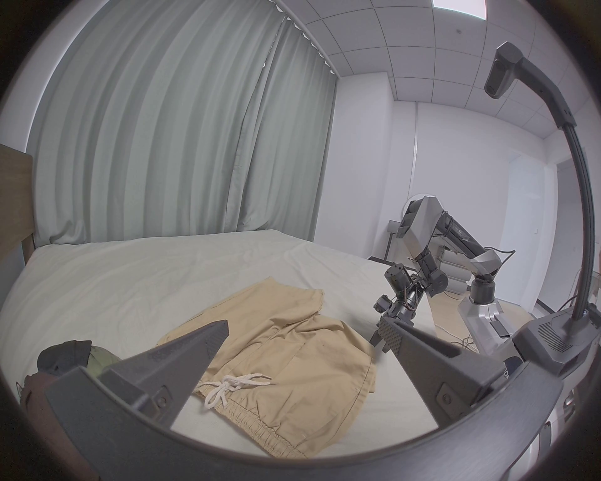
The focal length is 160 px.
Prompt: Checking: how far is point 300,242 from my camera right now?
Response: 1.41 meters

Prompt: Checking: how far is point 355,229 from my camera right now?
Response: 2.20 meters

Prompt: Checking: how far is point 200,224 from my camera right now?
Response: 1.14 meters

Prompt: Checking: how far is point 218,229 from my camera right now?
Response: 1.28 meters

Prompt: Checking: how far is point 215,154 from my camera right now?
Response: 1.05 meters

